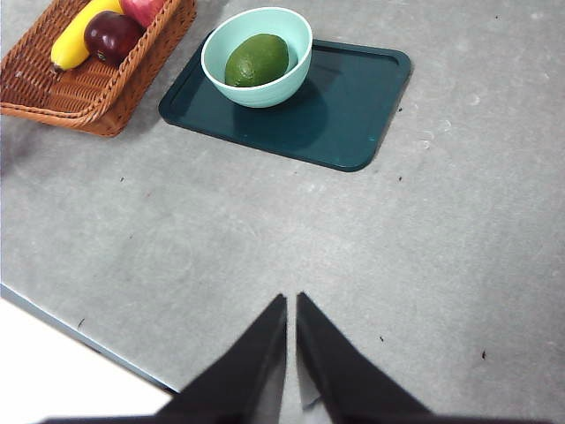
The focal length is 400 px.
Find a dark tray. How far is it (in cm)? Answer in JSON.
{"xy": [353, 106], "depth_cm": 42.6}
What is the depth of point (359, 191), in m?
0.382
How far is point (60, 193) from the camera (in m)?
0.455
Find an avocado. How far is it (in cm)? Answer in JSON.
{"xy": [257, 59], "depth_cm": 41.4}
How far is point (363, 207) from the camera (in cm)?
37.3
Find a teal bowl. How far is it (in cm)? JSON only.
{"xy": [293, 37], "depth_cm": 43.6}
